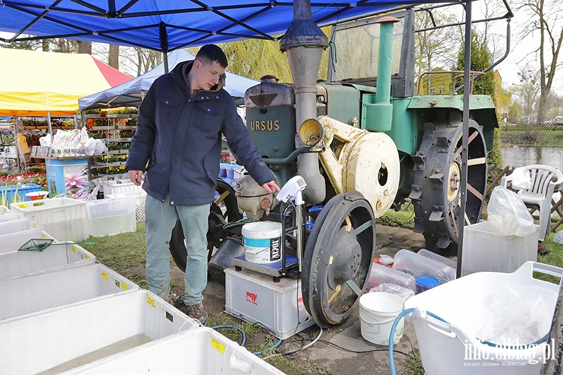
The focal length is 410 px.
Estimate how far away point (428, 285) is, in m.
3.250
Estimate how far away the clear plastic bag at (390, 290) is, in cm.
302.5
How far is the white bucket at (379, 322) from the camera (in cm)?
262.3
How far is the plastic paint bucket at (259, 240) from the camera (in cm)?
281.8
